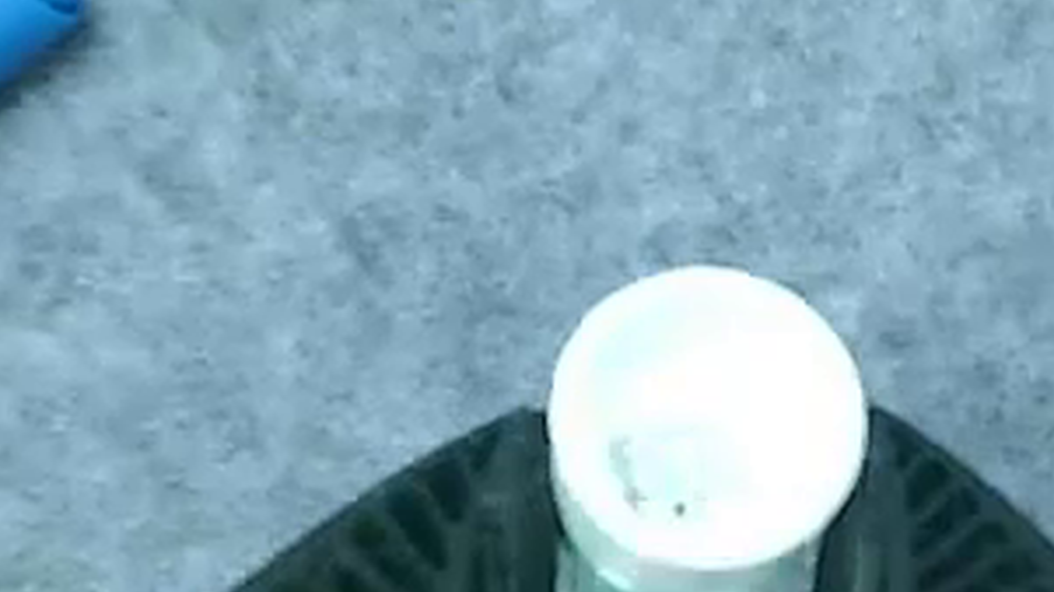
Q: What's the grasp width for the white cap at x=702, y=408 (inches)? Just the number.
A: 0.9
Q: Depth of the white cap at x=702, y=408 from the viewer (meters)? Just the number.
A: 0.114
